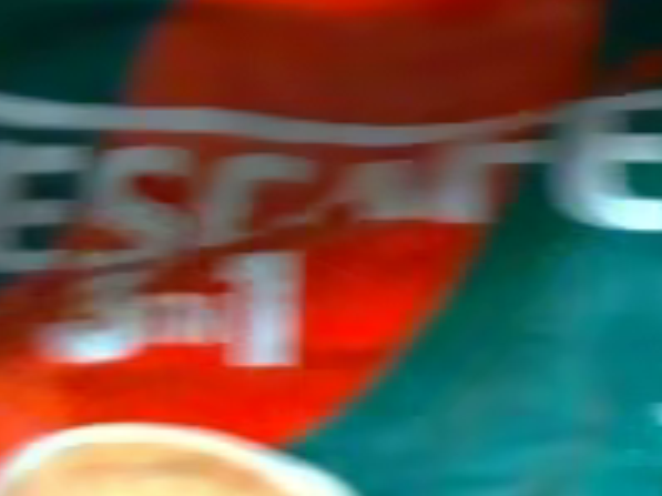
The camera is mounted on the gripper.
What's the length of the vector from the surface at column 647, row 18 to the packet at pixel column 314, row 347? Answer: 0.063 metres
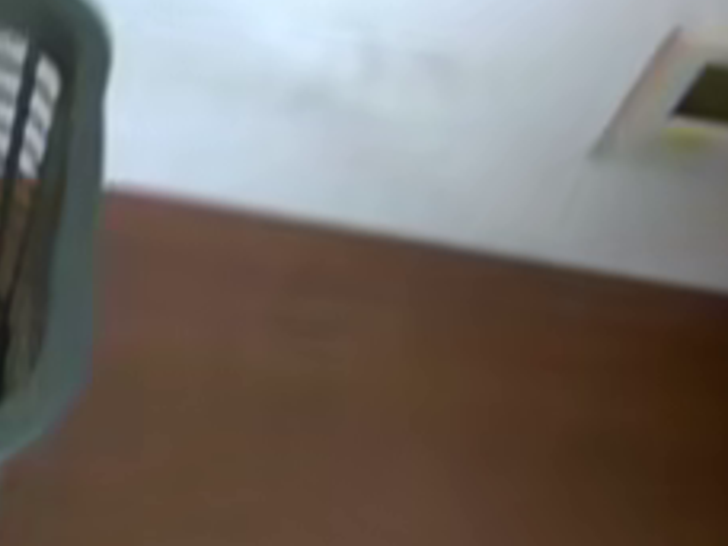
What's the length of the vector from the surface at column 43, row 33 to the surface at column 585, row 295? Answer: 0.534 metres
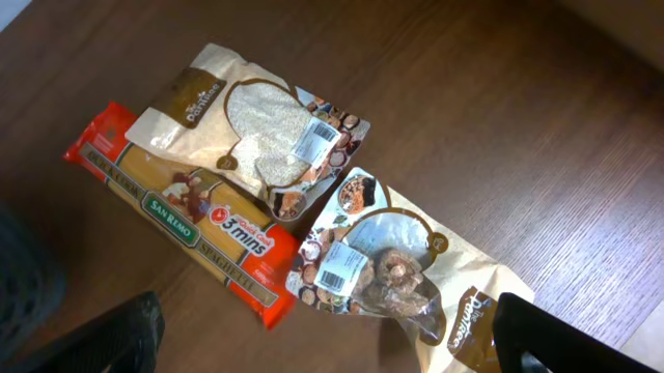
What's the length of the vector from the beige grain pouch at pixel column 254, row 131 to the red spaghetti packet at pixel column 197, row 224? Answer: 0.118 metres
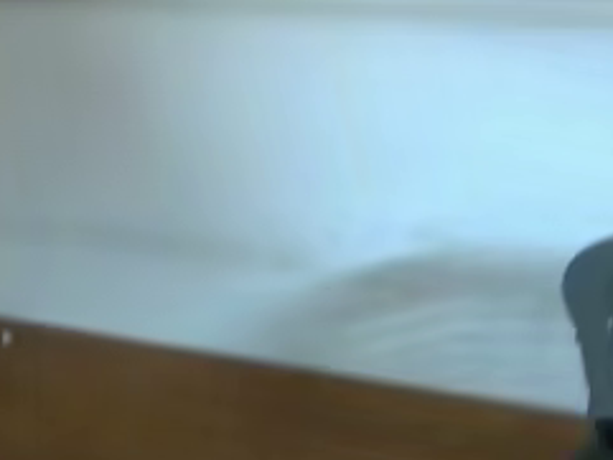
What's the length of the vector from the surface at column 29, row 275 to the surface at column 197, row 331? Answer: 0.183 metres
